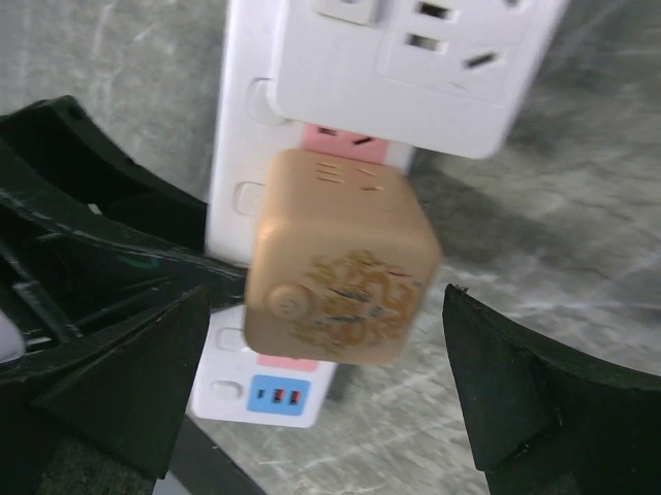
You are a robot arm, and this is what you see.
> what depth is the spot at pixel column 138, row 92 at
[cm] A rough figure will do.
29 cm
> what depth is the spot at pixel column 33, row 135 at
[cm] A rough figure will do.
18 cm
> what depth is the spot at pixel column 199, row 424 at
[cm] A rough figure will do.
41 cm
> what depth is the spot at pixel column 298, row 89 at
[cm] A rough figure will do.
9 cm
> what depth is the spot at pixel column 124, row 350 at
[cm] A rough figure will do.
9 cm
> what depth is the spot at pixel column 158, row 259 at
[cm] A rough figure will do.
17 cm
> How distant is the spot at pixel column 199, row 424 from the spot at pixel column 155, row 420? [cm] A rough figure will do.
34 cm
